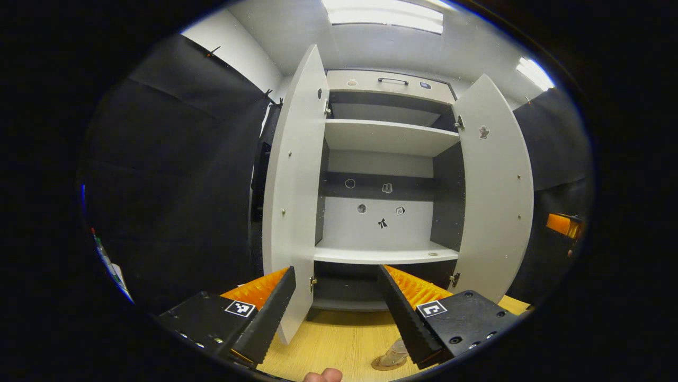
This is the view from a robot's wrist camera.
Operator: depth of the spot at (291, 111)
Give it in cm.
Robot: 22.2 centimetres
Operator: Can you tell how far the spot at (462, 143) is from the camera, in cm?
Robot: 42.6 centimetres
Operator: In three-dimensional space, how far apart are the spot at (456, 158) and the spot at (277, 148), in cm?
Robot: 57.5 centimetres
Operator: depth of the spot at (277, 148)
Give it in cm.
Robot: 20.5 centimetres
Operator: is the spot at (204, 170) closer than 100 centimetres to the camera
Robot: Yes
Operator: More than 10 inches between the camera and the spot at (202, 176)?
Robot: Yes
